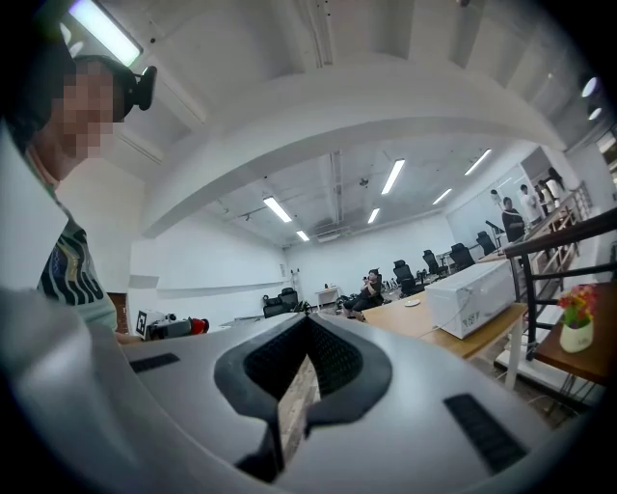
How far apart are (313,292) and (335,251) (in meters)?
2.045

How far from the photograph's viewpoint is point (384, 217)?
5922 millimetres

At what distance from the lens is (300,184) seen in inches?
133.75

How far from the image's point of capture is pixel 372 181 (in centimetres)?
413.9

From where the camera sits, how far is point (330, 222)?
6.186 meters

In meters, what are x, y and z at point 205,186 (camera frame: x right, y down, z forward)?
(-0.890, -0.503, 1.049)

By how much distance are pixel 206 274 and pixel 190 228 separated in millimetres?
987

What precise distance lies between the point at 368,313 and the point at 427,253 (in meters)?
4.427

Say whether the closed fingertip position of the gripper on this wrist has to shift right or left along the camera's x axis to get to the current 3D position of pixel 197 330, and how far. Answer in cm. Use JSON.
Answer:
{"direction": "left", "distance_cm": 20.6}

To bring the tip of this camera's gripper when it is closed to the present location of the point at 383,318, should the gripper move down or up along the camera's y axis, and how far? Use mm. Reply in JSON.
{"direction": "down", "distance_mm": 579}

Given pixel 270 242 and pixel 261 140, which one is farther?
pixel 270 242

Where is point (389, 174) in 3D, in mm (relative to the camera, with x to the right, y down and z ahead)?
(1644, -1455, 2593)

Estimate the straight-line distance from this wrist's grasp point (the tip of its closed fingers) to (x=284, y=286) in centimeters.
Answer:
633.7

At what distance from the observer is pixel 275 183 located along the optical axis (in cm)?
311.0

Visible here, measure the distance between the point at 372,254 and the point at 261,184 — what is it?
5076 millimetres

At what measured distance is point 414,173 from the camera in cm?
399.6

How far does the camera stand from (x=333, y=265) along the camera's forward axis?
245.14 inches

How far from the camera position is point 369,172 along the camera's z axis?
3671 millimetres

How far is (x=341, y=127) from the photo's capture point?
85.7 cm

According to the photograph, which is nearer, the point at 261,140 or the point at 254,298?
the point at 261,140

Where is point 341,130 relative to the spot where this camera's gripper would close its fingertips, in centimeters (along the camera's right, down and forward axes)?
(23.8, -87.4, 77.0)

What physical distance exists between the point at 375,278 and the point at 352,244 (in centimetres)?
325.3

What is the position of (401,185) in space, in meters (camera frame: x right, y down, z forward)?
(3.397, -2.200, 4.653)

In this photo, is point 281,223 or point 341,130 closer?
point 341,130

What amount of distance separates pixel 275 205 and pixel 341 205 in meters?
2.723

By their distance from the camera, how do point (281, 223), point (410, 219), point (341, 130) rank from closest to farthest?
point (341, 130), point (281, 223), point (410, 219)

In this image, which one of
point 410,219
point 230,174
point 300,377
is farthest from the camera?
point 410,219
